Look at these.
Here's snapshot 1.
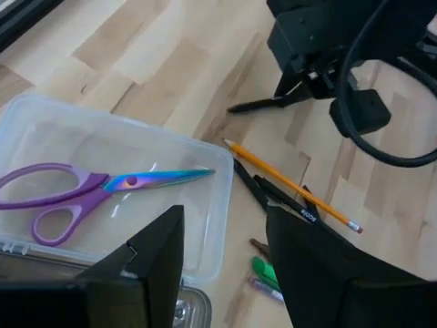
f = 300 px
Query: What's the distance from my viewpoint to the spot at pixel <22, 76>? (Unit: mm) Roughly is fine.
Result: Looks like 294 mm.
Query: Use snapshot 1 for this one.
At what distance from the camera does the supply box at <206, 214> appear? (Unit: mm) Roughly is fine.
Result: About 309 mm from the camera.
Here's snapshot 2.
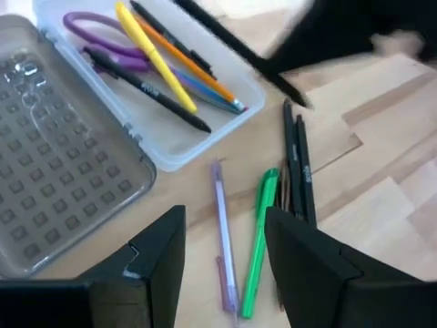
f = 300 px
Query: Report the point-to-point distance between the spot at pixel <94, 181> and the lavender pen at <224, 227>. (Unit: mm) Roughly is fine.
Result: Approximately 119 mm.
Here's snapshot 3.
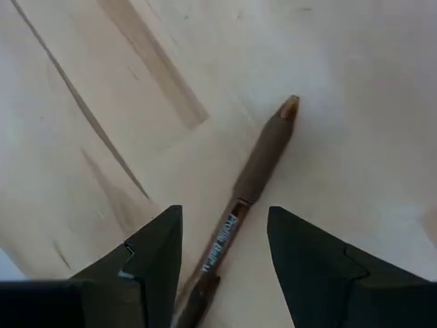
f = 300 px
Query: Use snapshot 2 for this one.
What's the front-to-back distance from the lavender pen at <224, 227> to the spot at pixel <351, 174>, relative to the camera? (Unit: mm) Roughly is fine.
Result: By about 67 mm.
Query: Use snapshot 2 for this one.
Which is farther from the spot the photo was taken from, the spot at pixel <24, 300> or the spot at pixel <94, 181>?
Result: The spot at pixel <94, 181> is more distant.
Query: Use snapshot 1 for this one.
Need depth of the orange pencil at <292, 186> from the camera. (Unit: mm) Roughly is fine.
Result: I'd estimate 347 mm.
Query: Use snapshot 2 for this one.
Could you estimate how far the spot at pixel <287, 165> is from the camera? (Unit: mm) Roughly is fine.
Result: That's 305 mm.
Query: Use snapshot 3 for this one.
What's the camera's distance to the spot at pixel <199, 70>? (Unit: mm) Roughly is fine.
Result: Approximately 126 mm.
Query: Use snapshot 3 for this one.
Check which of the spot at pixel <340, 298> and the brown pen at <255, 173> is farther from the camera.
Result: The brown pen at <255, 173> is the farther one.
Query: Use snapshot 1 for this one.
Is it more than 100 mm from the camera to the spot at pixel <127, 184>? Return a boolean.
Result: true
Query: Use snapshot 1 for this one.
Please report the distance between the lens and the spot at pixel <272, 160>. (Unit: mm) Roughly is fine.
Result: 361 mm, roughly.
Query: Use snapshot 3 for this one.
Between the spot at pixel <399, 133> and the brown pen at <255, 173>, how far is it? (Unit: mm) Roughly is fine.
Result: About 57 mm.
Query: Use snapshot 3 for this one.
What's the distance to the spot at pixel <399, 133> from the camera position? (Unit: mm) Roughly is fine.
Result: It's 119 mm away.
